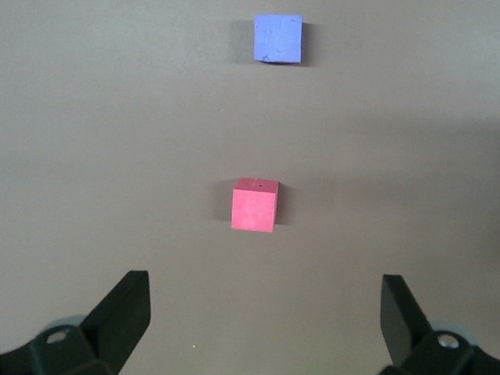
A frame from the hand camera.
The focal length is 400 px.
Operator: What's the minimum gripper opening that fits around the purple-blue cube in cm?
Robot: 5.9
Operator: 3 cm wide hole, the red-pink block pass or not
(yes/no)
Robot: no
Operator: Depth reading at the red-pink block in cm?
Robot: 55.0
